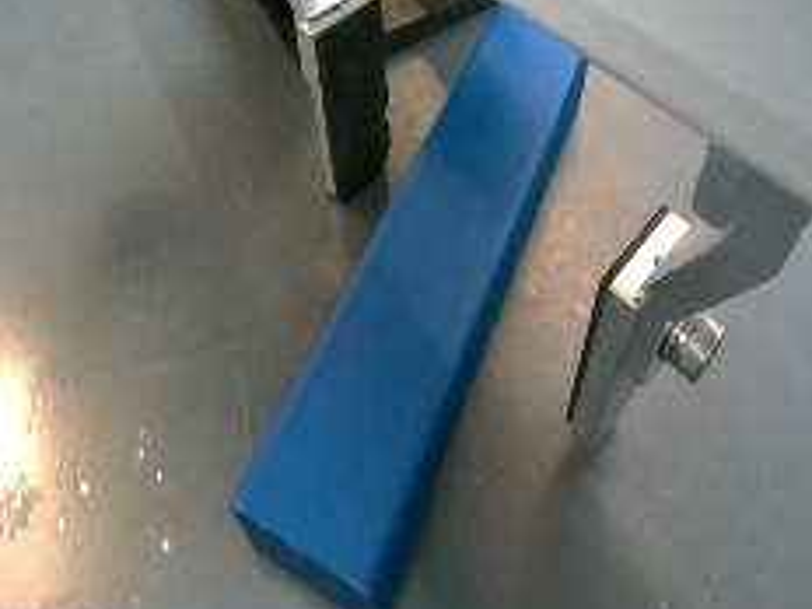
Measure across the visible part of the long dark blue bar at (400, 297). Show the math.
True size ≈ 3.3 cm
Edges: (354, 274), (485, 340)
Size in the image = sqrt((485 - 354)^2 + (340 - 274)^2) = 147 px
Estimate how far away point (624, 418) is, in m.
0.140
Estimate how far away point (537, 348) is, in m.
0.148
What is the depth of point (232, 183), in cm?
16.9
